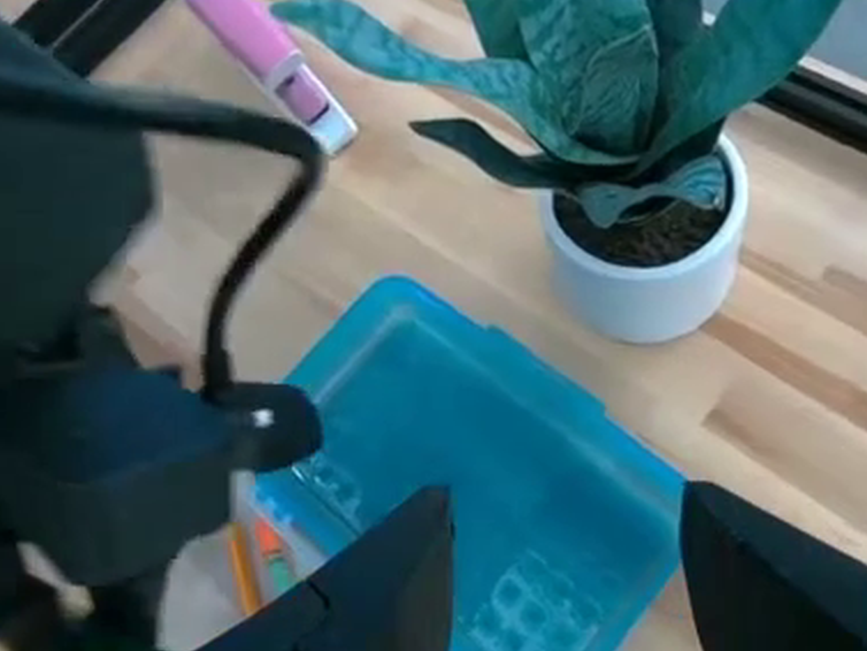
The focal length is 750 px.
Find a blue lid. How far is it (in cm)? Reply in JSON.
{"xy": [495, 544], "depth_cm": 38.0}
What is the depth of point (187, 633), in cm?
39.3
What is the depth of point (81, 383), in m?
0.21
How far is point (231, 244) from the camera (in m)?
0.49
